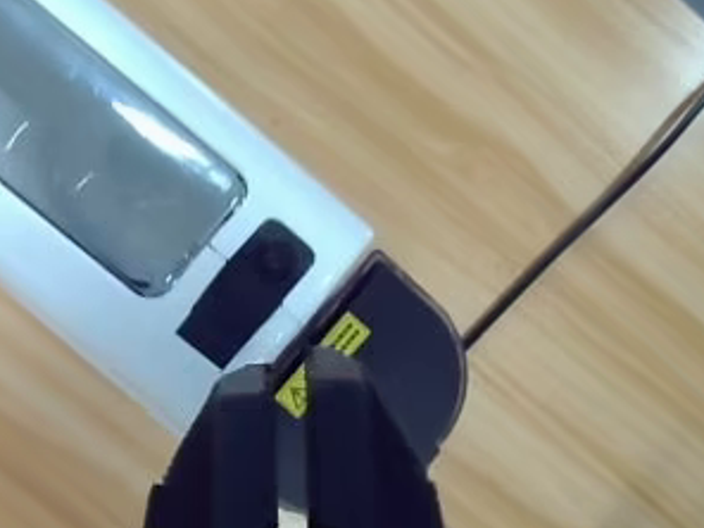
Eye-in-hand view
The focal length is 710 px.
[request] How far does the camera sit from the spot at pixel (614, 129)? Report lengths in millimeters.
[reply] Looking through the camera, the spot at pixel (614, 129) is about 509 mm away.
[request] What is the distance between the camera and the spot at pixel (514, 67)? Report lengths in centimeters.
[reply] The distance from the camera to the spot at pixel (514, 67) is 50.6 cm.
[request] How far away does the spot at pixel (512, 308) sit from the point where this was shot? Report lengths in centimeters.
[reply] The z-distance from the camera to the spot at pixel (512, 308) is 47.3 cm.
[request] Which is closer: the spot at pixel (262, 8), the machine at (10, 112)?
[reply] Between the spot at pixel (262, 8) and the machine at (10, 112), the one closer to the camera is the machine at (10, 112).
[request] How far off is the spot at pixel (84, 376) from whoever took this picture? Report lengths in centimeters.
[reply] Seen from the camera, the spot at pixel (84, 376) lies at a depth of 41.6 cm.
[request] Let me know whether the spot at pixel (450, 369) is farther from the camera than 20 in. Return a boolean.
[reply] False
